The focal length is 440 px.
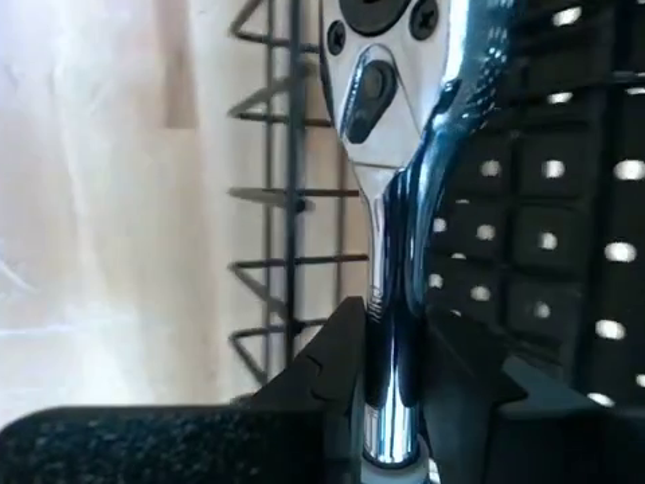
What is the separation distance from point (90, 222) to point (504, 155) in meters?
0.15

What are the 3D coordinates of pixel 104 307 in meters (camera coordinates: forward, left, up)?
(0.158, 0.076, -0.023)

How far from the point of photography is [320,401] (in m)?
0.06

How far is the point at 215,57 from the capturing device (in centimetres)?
16.7

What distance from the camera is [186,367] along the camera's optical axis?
176 mm

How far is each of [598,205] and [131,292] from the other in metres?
0.16

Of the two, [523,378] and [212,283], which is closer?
[523,378]

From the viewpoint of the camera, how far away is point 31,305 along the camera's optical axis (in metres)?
0.15

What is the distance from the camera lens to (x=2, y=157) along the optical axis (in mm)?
138

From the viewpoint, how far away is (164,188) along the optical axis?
0.536ft

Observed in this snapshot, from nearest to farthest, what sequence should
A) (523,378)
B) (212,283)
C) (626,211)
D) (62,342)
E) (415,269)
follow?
1. (523,378)
2. (415,269)
3. (626,211)
4. (62,342)
5. (212,283)

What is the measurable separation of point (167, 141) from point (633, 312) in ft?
0.55

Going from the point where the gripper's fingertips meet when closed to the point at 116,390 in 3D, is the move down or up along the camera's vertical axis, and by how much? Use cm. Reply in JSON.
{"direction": "down", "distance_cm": 3.5}

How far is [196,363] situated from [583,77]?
0.17 meters

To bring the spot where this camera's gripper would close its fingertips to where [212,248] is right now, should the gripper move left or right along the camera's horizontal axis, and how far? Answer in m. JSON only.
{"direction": "left", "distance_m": 0.062}

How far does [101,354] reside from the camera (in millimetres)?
159

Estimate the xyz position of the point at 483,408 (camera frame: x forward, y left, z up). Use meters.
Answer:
(0.064, -0.024, -0.025)

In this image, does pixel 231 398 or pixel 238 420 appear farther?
pixel 231 398

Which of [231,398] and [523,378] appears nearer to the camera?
[523,378]

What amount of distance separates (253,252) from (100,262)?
0.06m

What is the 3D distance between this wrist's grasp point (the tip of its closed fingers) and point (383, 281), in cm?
2.7

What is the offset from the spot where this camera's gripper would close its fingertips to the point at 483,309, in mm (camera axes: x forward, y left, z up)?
(62, -46, -8)

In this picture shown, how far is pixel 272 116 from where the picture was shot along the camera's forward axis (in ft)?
0.60

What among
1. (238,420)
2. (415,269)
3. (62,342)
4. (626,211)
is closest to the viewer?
(238,420)

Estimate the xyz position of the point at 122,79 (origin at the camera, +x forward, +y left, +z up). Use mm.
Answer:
(152, 67, 55)

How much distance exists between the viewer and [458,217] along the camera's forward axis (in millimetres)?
177

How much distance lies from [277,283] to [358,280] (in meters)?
0.04
